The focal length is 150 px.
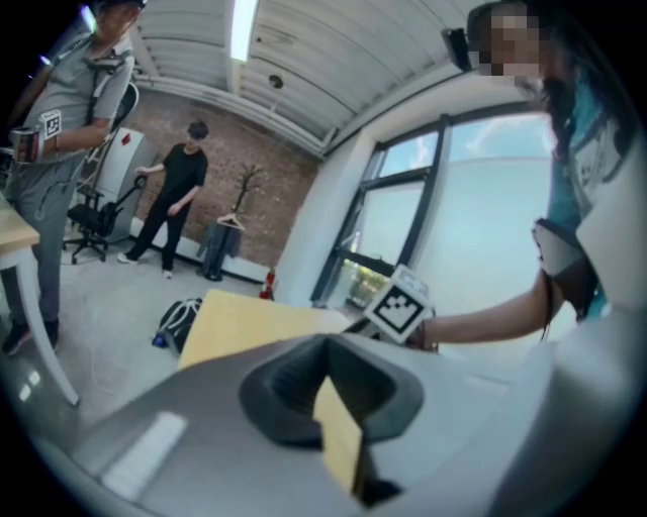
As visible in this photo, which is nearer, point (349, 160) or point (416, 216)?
point (416, 216)

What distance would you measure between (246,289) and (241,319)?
2.132m

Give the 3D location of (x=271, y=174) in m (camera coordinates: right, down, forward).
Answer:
(-0.918, -1.441, 2.329)

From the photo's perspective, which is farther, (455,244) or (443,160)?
(443,160)

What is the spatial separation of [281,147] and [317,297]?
2547mm

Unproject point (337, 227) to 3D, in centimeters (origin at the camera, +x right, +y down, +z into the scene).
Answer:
(13.8, -36.0, 175.6)

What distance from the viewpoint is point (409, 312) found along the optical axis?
0.584 feet

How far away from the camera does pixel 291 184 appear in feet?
8.257

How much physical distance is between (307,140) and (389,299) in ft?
9.056

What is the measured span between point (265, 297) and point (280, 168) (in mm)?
2175

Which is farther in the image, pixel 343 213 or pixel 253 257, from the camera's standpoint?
pixel 253 257

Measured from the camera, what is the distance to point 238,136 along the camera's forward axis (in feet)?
6.257

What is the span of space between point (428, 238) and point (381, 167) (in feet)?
4.135

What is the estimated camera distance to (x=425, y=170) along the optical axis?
1012 millimetres

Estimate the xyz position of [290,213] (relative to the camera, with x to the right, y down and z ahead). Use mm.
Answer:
(-622, -807, 2640)

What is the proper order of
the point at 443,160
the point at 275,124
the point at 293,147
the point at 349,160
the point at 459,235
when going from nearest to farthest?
the point at 459,235
the point at 443,160
the point at 349,160
the point at 275,124
the point at 293,147

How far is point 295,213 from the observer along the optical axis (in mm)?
2675

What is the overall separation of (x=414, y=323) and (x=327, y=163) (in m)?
2.838

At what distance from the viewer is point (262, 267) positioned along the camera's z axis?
259.9cm

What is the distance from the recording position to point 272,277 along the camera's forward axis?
215.6 centimetres

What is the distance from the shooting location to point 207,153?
5.804ft

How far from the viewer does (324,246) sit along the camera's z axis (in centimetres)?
174.0

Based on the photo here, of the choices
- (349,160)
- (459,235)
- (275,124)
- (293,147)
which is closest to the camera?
(459,235)
